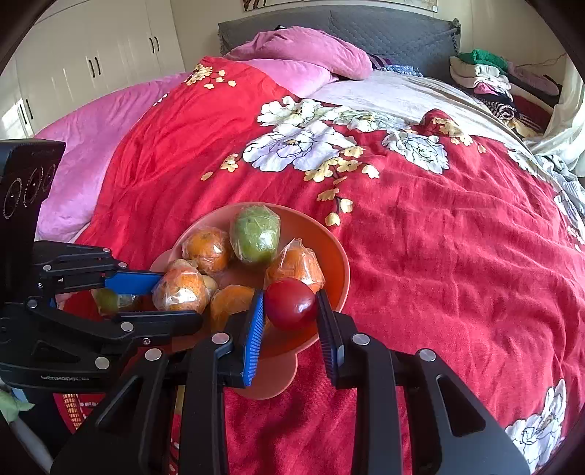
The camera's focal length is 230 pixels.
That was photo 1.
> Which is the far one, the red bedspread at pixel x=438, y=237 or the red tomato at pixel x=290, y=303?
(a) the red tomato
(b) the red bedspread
(b) the red bedspread
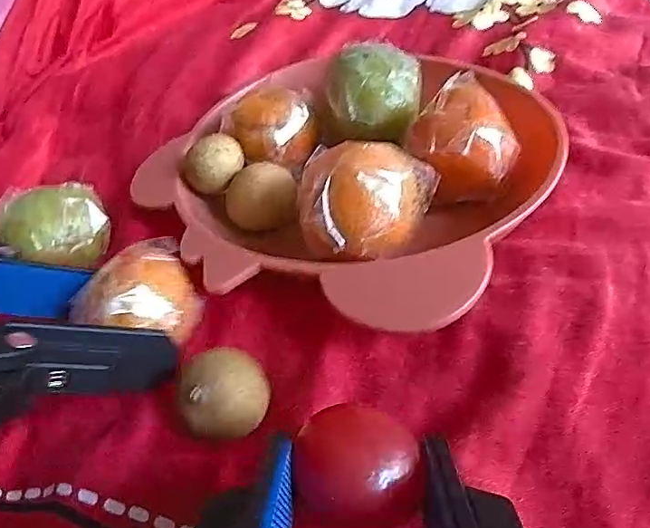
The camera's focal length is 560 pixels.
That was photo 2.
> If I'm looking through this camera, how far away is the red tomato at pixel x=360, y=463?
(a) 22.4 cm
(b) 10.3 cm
(b) 10.3 cm
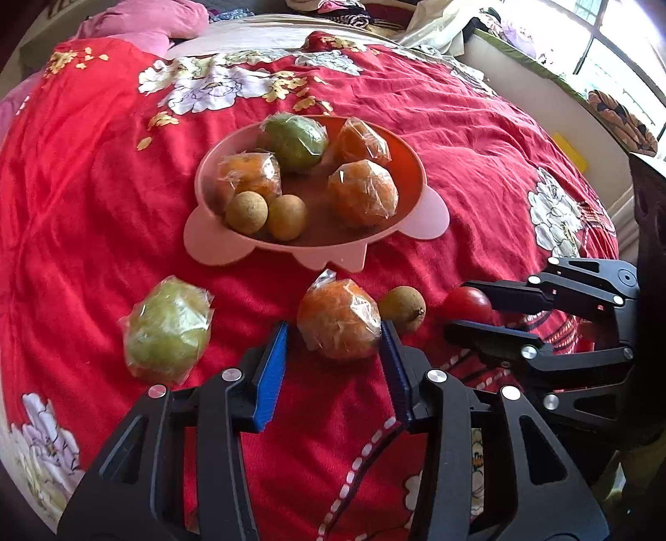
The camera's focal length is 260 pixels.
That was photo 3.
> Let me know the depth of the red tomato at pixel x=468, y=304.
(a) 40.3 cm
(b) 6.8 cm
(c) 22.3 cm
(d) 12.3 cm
(d) 12.3 cm
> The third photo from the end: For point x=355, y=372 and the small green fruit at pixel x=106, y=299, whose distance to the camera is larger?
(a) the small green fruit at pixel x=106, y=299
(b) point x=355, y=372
(a) the small green fruit at pixel x=106, y=299
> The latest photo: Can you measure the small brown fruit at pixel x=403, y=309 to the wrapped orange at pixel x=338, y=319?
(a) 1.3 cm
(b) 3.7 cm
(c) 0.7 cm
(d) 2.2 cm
(b) 3.7 cm
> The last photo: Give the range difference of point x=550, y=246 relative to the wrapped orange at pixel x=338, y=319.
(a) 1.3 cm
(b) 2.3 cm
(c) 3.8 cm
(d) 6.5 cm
(d) 6.5 cm
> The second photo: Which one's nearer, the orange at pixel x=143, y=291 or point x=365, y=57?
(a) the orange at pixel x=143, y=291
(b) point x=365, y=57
(a) the orange at pixel x=143, y=291
